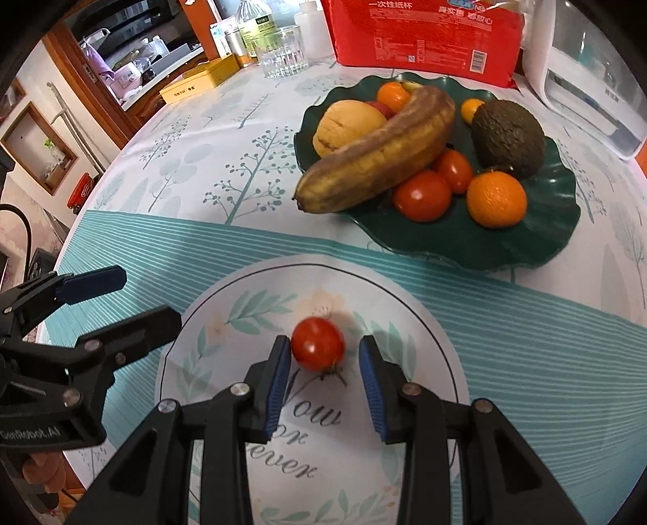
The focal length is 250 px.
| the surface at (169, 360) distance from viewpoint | 14.5 cm |
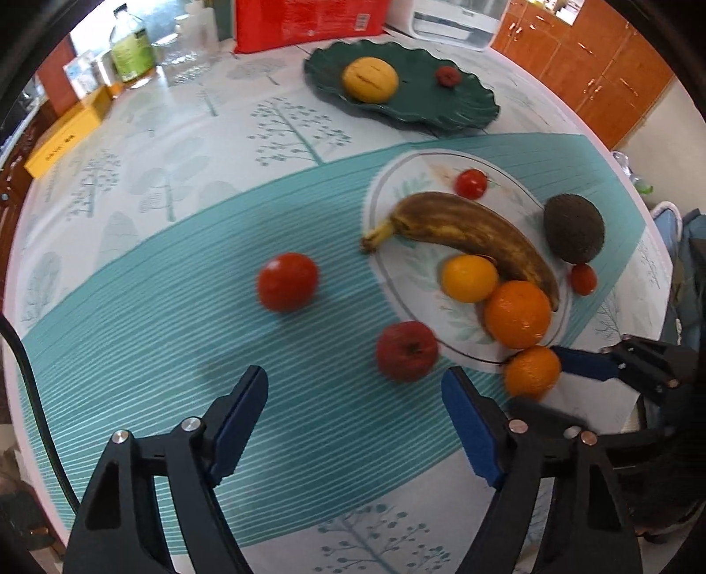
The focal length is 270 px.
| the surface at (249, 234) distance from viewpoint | 17.4 cm |
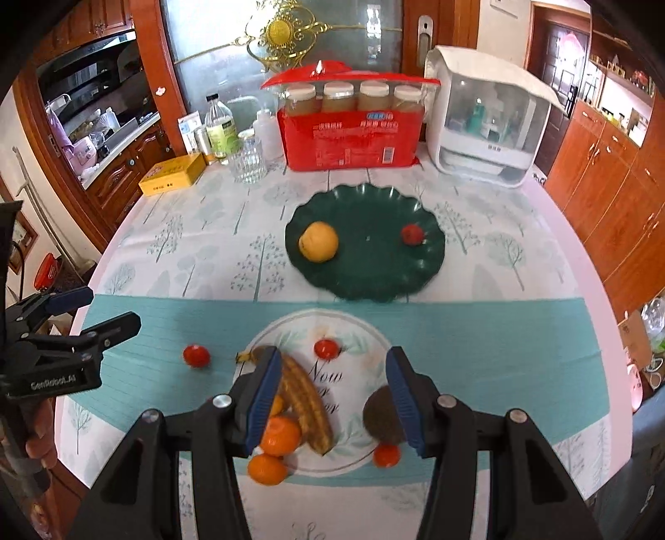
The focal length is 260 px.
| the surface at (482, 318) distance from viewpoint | 30.9 cm |
